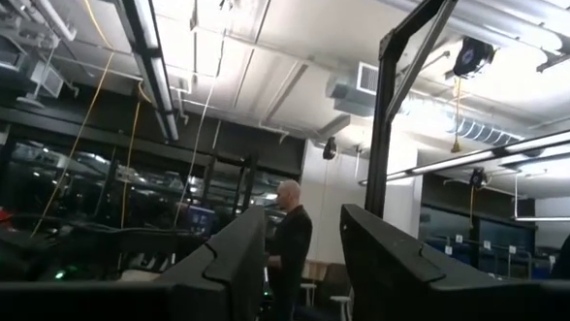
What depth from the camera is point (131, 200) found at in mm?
4356

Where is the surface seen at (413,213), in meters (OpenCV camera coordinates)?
(1.870, 0.779, 4.597)

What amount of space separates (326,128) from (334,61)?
156.6 centimetres

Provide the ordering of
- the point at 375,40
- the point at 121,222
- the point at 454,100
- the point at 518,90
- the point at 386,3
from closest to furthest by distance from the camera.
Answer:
1. the point at 386,3
2. the point at 375,40
3. the point at 518,90
4. the point at 454,100
5. the point at 121,222

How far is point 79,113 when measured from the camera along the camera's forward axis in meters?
4.531

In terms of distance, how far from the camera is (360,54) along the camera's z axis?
2858 mm

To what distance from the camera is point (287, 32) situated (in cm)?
277.3

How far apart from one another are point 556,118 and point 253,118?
11.741ft

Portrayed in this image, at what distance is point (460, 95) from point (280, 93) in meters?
1.934

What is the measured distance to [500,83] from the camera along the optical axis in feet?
9.638

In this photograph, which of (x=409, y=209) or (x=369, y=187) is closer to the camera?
(x=369, y=187)

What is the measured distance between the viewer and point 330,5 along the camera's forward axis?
7.854ft

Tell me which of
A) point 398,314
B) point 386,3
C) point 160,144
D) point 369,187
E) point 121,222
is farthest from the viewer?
point 160,144

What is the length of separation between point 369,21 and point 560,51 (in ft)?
3.989

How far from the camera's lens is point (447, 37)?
8.658 feet

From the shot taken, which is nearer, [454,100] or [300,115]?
[454,100]

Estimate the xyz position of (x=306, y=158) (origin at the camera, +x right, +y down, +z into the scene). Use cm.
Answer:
(32.7, -2.7, 477.1)

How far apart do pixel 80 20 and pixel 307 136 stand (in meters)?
3.160

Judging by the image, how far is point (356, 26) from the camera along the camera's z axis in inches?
100.21

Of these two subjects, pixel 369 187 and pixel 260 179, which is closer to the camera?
pixel 369 187

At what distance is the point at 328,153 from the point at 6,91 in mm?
4726

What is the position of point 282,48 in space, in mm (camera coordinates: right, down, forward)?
(-25, -1064, 3012)

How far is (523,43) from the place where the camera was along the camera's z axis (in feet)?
6.101
